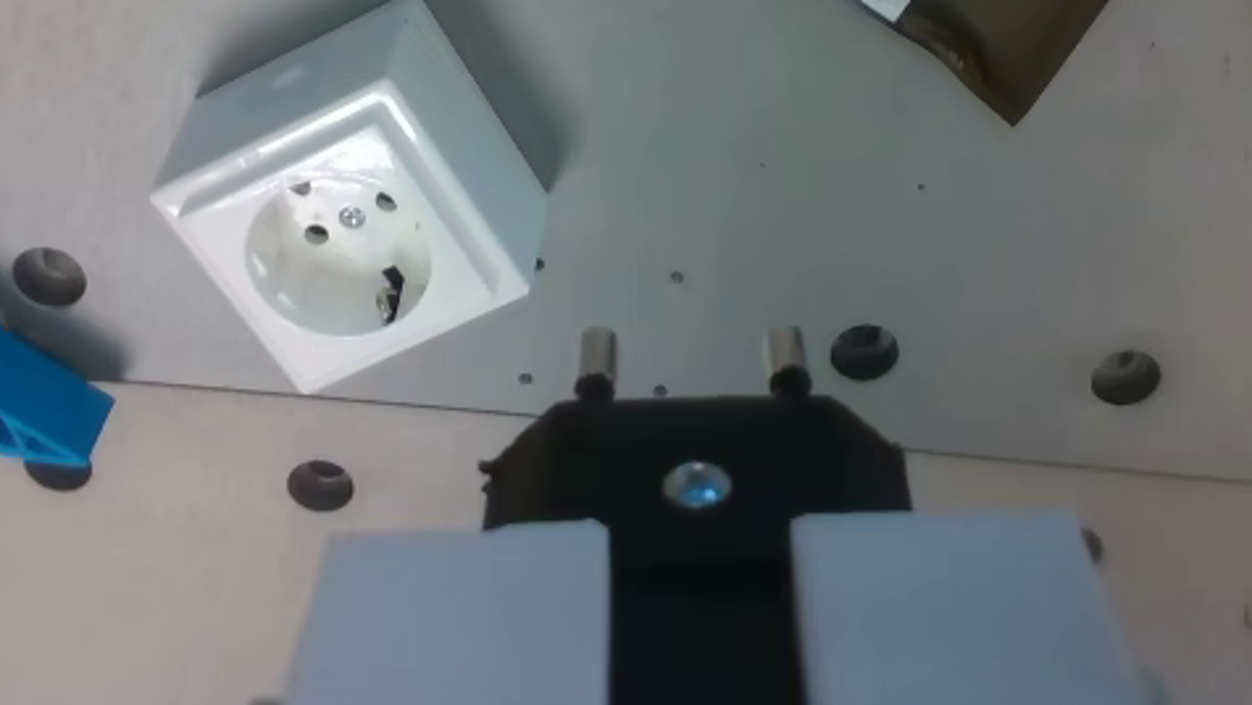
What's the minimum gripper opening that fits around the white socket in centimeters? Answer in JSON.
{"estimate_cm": 7.5}
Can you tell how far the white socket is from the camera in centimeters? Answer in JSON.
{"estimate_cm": 35.4}
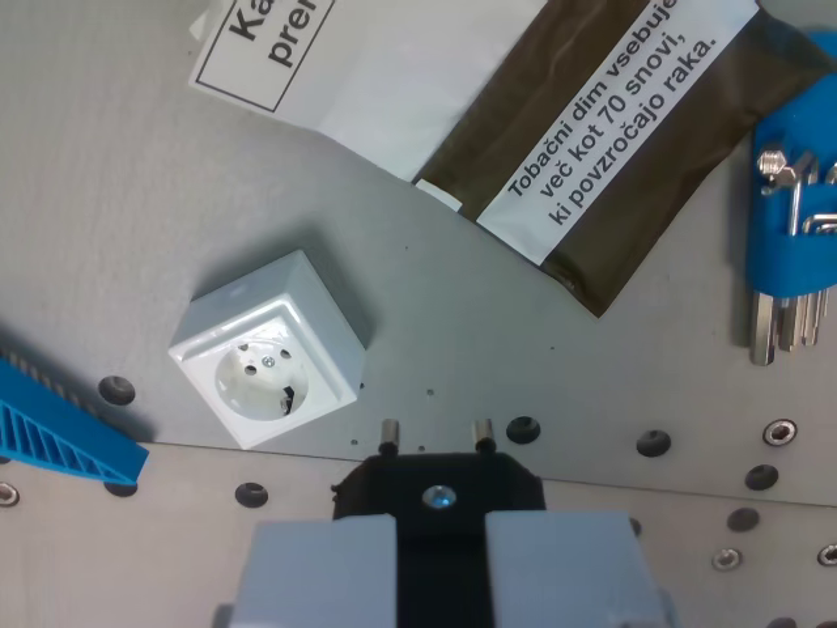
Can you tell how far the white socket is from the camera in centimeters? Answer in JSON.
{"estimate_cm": 36.2}
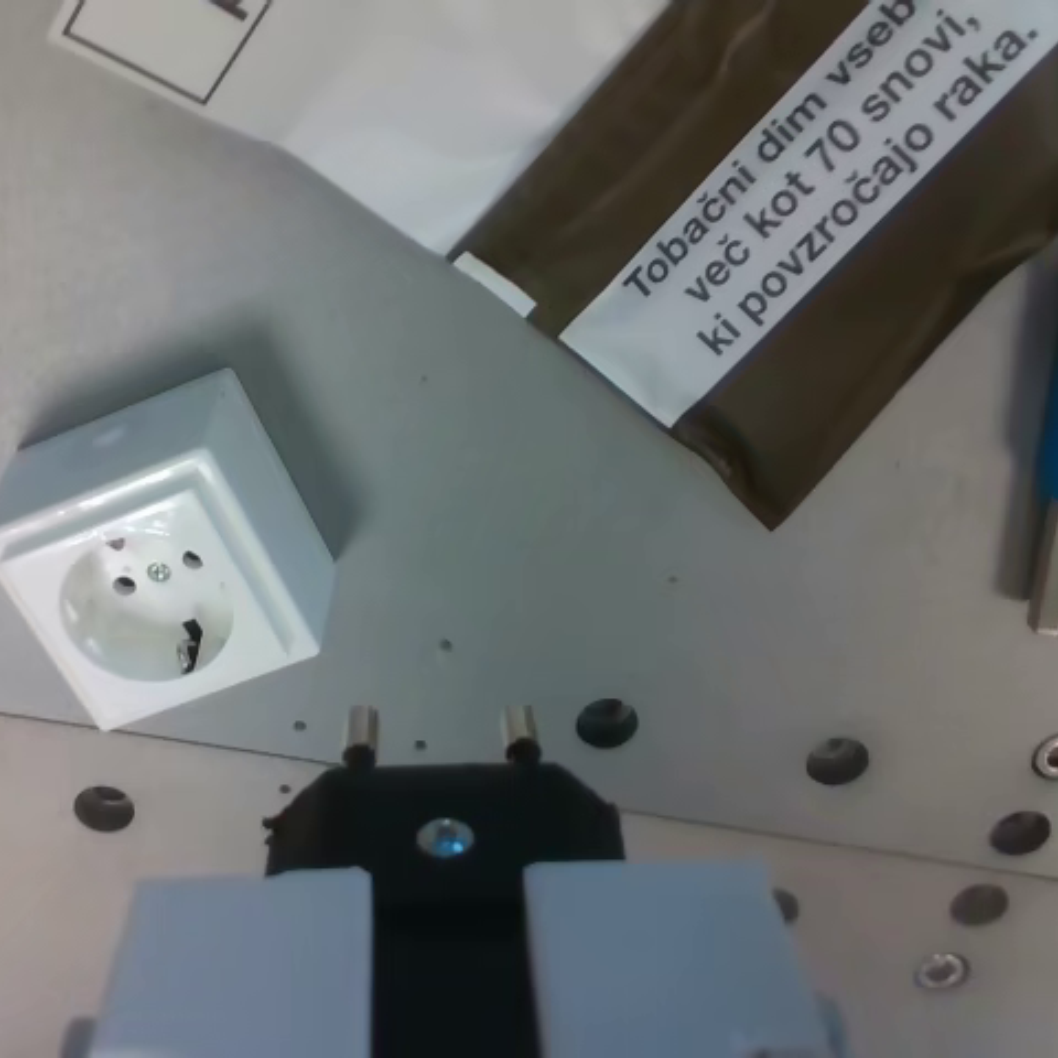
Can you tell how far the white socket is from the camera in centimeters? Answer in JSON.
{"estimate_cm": 32.4}
